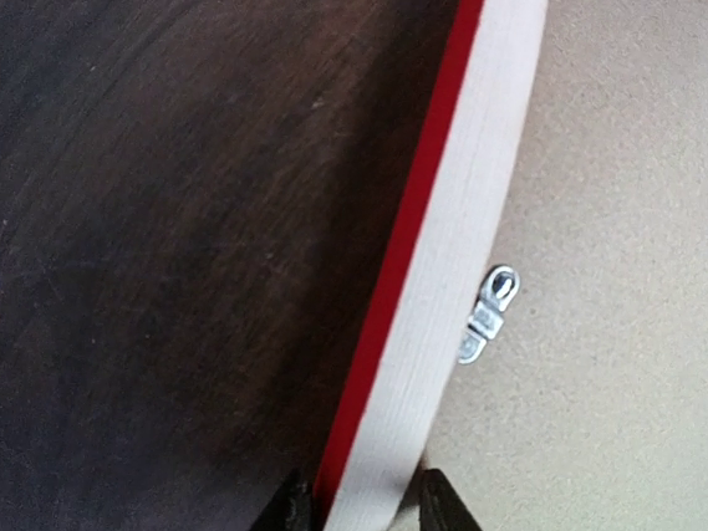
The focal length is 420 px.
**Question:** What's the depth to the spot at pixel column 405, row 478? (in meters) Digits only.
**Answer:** 0.083

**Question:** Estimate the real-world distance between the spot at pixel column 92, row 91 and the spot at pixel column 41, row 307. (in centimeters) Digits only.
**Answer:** 5.4

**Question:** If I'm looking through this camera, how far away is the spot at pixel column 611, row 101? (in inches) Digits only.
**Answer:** 3.6

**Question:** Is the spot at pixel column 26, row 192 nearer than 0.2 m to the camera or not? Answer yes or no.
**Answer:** Yes.

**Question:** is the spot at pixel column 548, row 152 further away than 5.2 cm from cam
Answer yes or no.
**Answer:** Yes.

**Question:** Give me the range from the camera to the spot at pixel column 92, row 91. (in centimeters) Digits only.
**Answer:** 8.0

